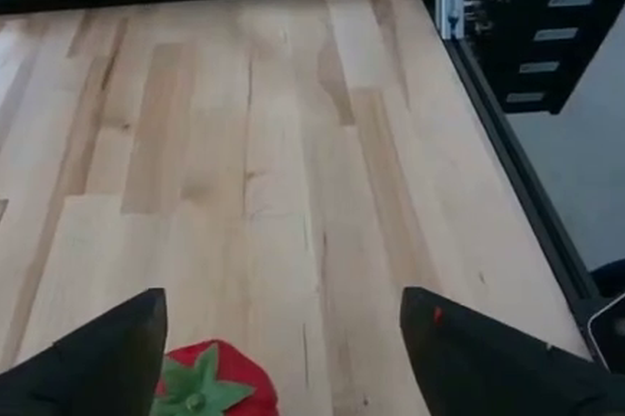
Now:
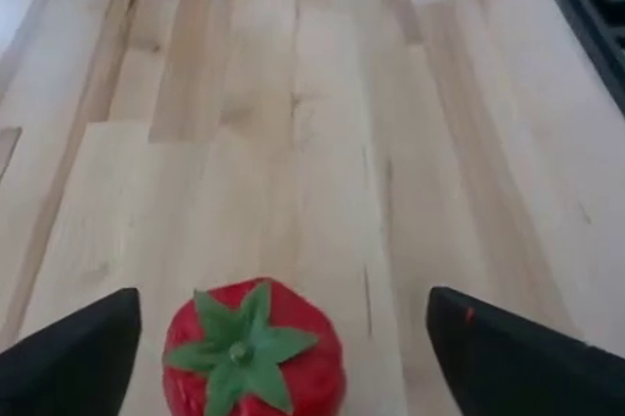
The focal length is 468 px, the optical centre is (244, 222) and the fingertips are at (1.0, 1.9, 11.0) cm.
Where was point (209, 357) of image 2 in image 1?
[170, 407]
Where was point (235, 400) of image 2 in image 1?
out of view
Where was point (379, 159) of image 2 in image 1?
[316, 228]
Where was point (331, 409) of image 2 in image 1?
out of view
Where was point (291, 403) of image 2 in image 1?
out of view
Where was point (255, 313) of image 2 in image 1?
[206, 370]
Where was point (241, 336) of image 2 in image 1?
[195, 389]
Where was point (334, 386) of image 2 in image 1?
out of view
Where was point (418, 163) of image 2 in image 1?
[348, 232]
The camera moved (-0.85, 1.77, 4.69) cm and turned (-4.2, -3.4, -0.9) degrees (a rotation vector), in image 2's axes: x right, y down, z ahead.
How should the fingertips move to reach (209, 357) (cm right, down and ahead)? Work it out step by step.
Same point in image 1: (170, 407)
Lens distortion: small
Corrected for the turn = (170, 407) rotated by (4.2, 3.4, 0.9) degrees = (197, 366)
Shift in x = 197 − 209 = -12 px
Pixels from centre = 197 − 244 = -47 px
Depth = (focal length × move right − pixels from centre × move ahead) / shift = (468 × (-0.85) − (-47) × 4.69) / (-12) = (-397.8 − (-220.43)) / (-12) = -177.37 / (-12) = 14.8 cm
Right of the camera = (x − centre x) × depth / focal length = (209 − 244) × 14.8 / 468 = -1.1 cm
Down from the camera = (y − centre y) × depth / focal length = (357 − 222) × 14.8 / 468 = 4.3 cm
Offset = (right, down, depth) − fingertips = (-1.1, 4.3, 14.8) − (1.0, 1.9, 11.0) = (-2.1, 2.4, 3.8) cm
Between the fingers? no
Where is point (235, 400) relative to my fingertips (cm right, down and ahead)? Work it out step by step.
Same point in image 1: out of view, so can't triangulate
Depth ≈ 14.0 cm
Right of the camera = (x − centre x) × depth / focal length = (235 − 244) × 14.0 / 468 = -0.3 cm
Down from the camera = (y − centre y) × depth / focal length = (400 − 222) × 14.0 / 468 = 5.3 cm
Offset = (right, down, depth) − fingertips = (-0.3, 5.3, 14.0) − (1.0, 1.9, 11.0) = (-1.3, 3.4, 3.0) cm
Between the fingers? no
